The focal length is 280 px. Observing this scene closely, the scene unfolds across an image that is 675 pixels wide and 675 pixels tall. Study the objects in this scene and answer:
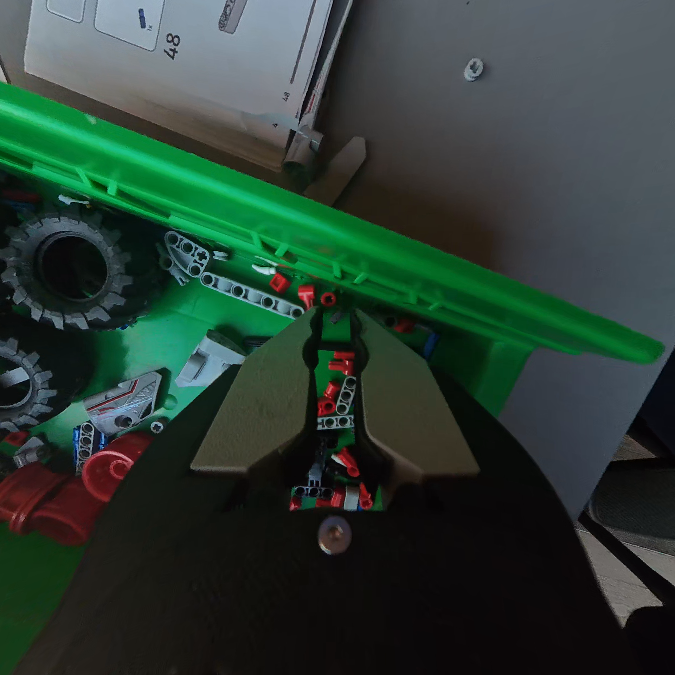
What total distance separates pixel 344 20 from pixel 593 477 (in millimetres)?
281

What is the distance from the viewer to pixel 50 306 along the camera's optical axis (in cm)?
11.9

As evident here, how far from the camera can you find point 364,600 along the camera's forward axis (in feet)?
0.140

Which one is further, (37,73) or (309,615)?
(37,73)

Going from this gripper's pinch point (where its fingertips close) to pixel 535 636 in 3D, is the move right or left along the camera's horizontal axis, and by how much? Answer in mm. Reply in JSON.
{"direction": "right", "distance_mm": 28}

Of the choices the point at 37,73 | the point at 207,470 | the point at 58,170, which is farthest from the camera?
the point at 37,73

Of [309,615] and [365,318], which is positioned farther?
[365,318]

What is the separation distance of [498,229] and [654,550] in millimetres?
1596

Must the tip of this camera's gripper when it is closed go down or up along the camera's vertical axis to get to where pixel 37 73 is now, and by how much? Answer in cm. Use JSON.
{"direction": "up", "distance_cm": 11.0}

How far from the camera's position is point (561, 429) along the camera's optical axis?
17.2cm

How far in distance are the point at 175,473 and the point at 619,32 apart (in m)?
0.254

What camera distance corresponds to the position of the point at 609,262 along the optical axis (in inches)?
6.09

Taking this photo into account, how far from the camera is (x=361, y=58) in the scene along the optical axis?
0.444 ft

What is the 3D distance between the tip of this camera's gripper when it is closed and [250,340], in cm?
5.0

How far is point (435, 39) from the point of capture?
134 millimetres

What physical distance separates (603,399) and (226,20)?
27.9 cm

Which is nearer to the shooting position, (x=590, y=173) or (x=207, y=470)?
(x=207, y=470)

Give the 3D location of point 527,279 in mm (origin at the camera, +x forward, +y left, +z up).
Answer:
(156, -105, 32)

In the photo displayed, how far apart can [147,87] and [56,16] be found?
0.047 metres

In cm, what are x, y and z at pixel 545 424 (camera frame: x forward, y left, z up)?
(17.2, -12.6, -5.3)

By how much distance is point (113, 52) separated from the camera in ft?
0.432

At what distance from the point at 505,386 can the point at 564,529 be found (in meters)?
0.066

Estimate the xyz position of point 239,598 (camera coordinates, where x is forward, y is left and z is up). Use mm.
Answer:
(43, 15, -39)

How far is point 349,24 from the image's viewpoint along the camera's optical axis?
0.434ft

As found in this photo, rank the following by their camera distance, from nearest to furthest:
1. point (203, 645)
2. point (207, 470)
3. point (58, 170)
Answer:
point (203, 645) < point (207, 470) < point (58, 170)

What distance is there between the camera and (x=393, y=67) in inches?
5.36

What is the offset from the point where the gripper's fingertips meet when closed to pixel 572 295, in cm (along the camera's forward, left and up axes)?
(0.6, -13.1, 0.8)
